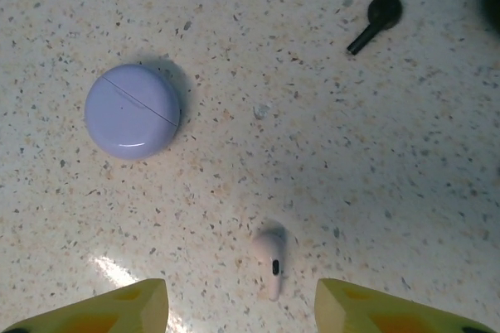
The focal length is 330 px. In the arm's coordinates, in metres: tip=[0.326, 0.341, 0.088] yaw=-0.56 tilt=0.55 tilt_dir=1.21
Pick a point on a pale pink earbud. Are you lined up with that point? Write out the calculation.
Pale pink earbud: pixel (269, 262)
Going straight down, the gripper lands at: (257, 254)
Gap right in the image ~ 0.006 m
Gap up in the image ~ -0.003 m
Image right, in the arm's axes = (cos(yaw), sin(yaw)) = (cos(-0.56), sin(-0.56)) = (0.847, -0.531)
Image up, in the arm's axes = (-sin(yaw), cos(yaw)) = (0.531, 0.847)
Move = gap right * image right + gap up * image up = 0.006 * (0.847, -0.531) + (-0.003) * (0.531, 0.847) = (0.003, -0.006) m
Target = tip + move = (0.326, 0.341) + (0.003, -0.006) = (0.329, 0.335) m
Distance to move = sqrt(0.003**2 + (-0.006)**2) = 0.007 m
Lined up (within 0.02 m)? 0.007 < 0.02, so yes
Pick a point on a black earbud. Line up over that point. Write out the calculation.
Black earbud: pixel (376, 17)
Going straight down, the gripper lands at: (257, 254)
Gap right in the image ~ 0.060 m
Gap up in the image ~ 0.114 m
Image right, in the arm's axes = (cos(yaw), sin(yaw)) = (cos(-0.56), sin(-0.56)) = (0.847, -0.531)
Image up, in the arm's axes = (-sin(yaw), cos(yaw)) = (0.531, 0.847)
Move = gap right * image right + gap up * image up = 0.060 * (0.847, -0.531) + 0.114 * (0.531, 0.847) = (0.111, 0.065) m
Target = tip + move = (0.326, 0.341) + (0.111, 0.065) = (0.437, 0.406) m
Distance to move = sqrt(0.111**2 + 0.065**2) = 0.129 m
Lined up to begin with (within 0.02 m)? 0.129 >= 0.02, so no
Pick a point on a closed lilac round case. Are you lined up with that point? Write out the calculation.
Closed lilac round case: pixel (133, 109)
Going straight down, the gripper lands at: (257, 254)
Gap right in the image ~ -0.059 m
Gap up in the image ~ 0.072 m
Image right, in the arm's axes = (cos(yaw), sin(yaw)) = (cos(-0.56), sin(-0.56)) = (0.847, -0.531)
Image up, in the arm's axes = (-sin(yaw), cos(yaw)) = (0.531, 0.847)
Move = gap right * image right + gap up * image up = -0.059 * (0.847, -0.531) + 0.072 * (0.531, 0.847) = (-0.012, 0.092) m
Target = tip + move = (0.326, 0.341) + (-0.012, 0.092) = (0.314, 0.433) m
Distance to move = sqrt((-0.012)**2 + 0.092**2) = 0.093 m
Lined up (within 0.02 m)? 0.093 >= 0.02, so no
